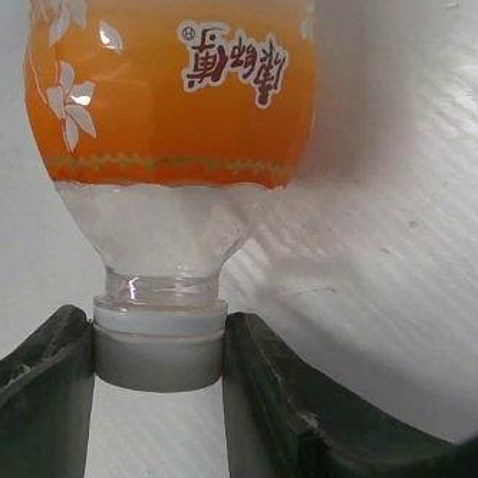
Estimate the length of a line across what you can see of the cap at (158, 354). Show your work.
Actual size ≈ 1.7 cm
Opposite edges: (158, 391), (160, 309)
Apparent size = sqrt((160 - 158)^2 + (391 - 309)^2) = 82 px
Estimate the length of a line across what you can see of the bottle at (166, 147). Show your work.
Actual size ≈ 5.2 cm
Opposite edges: (39, 147), (303, 147)
Apparent size = 303 - 39 = 264 px
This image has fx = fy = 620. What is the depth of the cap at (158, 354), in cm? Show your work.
Distance = focal length * actual size / apparent size = 620 * 1.7 / 82 = 12.9 cm
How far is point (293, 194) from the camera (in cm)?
16.3
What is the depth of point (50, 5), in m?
0.115
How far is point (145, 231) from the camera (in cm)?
12.2
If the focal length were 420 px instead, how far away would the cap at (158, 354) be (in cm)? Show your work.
Distance = focal length * actual size / apparent size = 420 * 1.7 / 82 = 8.7 cm
